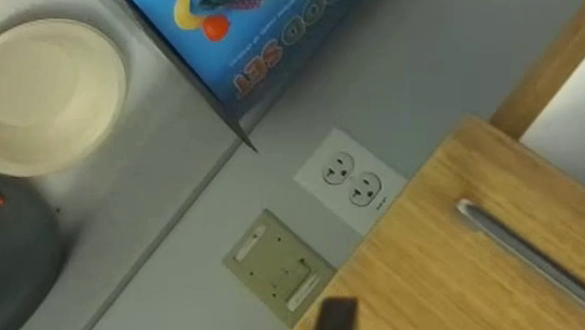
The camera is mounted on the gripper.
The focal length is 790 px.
### how far away is point <221, 231> from the camera in this shot
A. 59 inches
B. 33 inches
C. 18 inches
B.

### Please report the distance between the lens and point <112, 279>.
A. 75 inches
B. 351 inches
C. 34 inches
D. 162 inches
C.

### What's the depth of point <80, 18> in this frame?
A. 214 inches
B. 58 inches
C. 30 inches
D. 112 inches
C.

### Report the depth value at point <330, 211>.
A. 31 inches
B. 17 inches
A.

### Can you tell me whether point <390, 246> or point <51, 22> is closer to the camera?
A. point <51, 22>
B. point <390, 246>
B.

